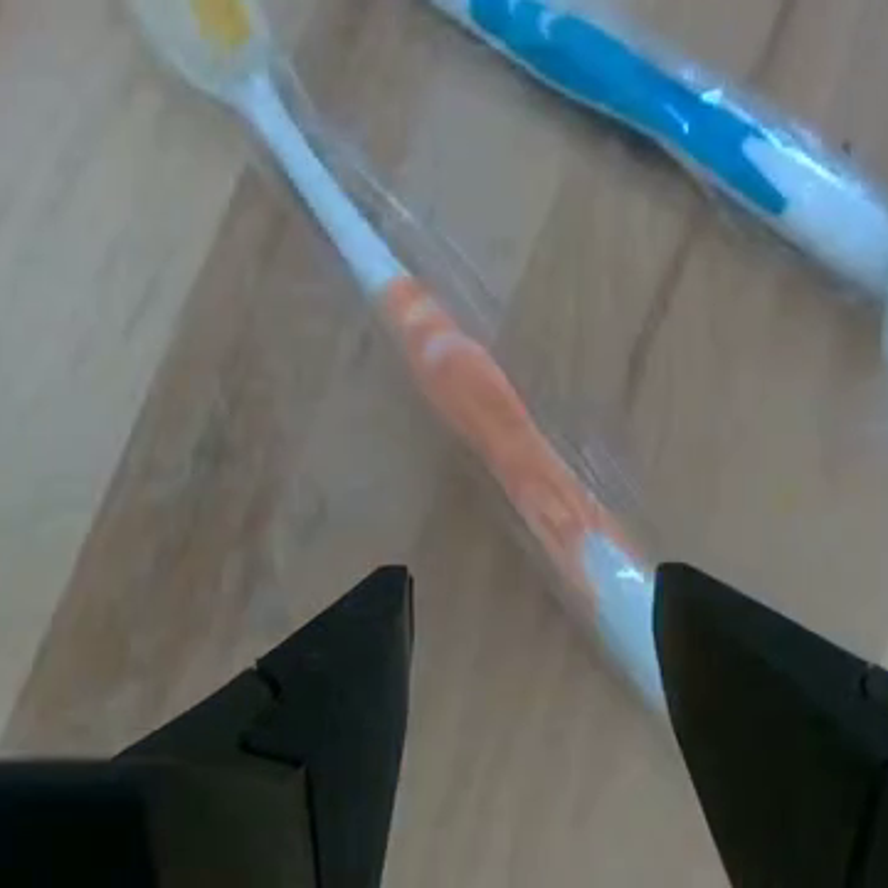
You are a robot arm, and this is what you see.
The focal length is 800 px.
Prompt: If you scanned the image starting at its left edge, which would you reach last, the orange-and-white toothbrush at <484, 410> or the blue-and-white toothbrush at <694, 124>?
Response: The blue-and-white toothbrush

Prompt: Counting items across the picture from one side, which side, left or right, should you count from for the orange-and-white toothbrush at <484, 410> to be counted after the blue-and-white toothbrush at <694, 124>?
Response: Right

